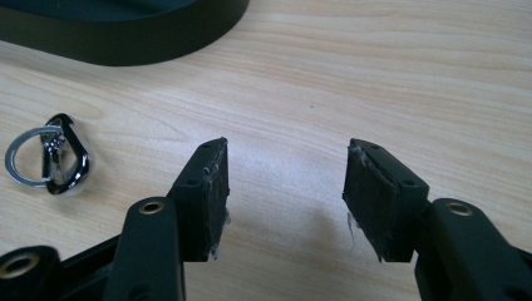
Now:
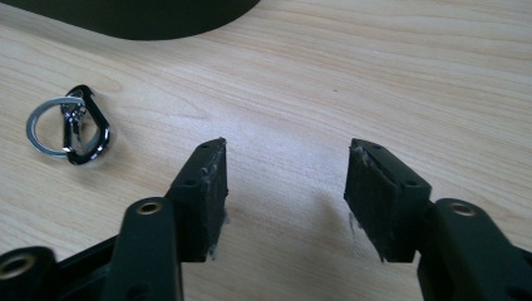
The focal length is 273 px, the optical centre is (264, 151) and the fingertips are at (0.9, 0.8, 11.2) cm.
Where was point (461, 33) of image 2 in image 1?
[431, 45]
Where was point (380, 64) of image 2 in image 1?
[355, 79]
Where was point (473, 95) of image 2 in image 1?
[445, 105]
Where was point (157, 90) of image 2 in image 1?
[137, 115]
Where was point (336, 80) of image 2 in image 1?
[313, 97]
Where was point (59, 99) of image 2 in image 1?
[38, 129]
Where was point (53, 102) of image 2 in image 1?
[32, 132]
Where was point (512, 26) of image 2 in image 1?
[478, 38]
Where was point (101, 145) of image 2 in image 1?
[79, 173]
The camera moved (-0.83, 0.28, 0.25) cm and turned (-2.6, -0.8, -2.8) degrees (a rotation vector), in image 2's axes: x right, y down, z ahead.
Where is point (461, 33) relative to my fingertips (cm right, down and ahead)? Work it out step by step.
Match in image 1: (431, 45)
Lens distortion: small
With the camera's turn undone = (431, 45) rotated by (2.6, 0.8, 2.8) degrees = (445, 38)
Parallax in x = 445 - 461 = -16 px
Pixels from centre = 445 - 264 = 181 px
Depth = (focal length · move right - pixels from centre · move ahead) / parallax = (273 · (-0.83) - 181 · 0.25) / (-16) = (-226.59 - 45.25) / (-16) = -271.84 / (-16) = 17.0 cm
Right of the camera = (x - centre x) · depth / focal length = (461 - 264) · 17.0 / 273 = 12.3 cm
Down from the camera = (y - centre y) · depth / focal length = (33 - 151) · 17.0 / 273 = -7.3 cm
From the fingertips = (right, down, depth) - fingertips = (12.3, -7.3, 17.0) - (0.9, 0.8, 11.2) = (11.4, -8.1, 5.8) cm
Between the fingers? no
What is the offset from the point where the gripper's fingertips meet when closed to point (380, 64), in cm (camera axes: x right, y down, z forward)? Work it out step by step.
Match in image 1: (355, 79)
Lens distortion: small
With the camera's turn undone = (355, 79) rotated by (2.6, 0.8, 2.8) degrees = (364, 70)
Parallax in x = 364 - 380 = -16 px
Pixels from centre = 364 - 264 = 100 px
Depth = (focal length · move right - pixels from centre · move ahead) / parallax = (273 · (-0.83) - 100 · 0.25) / (-16) = (-226.59 - 25) / (-16) = -251.59 / (-16) = 15.7 cm
Right of the camera = (x - centre x) · depth / focal length = (380 - 264) · 15.7 / 273 = 6.7 cm
Down from the camera = (y - centre y) · depth / focal length = (64 - 151) · 15.7 / 273 = -5.0 cm
From the fingertips = (right, down, depth) - fingertips = (6.7, -5.0, 15.7) - (0.9, 0.8, 11.2) = (5.8, -5.8, 4.5) cm
Between the fingers? no
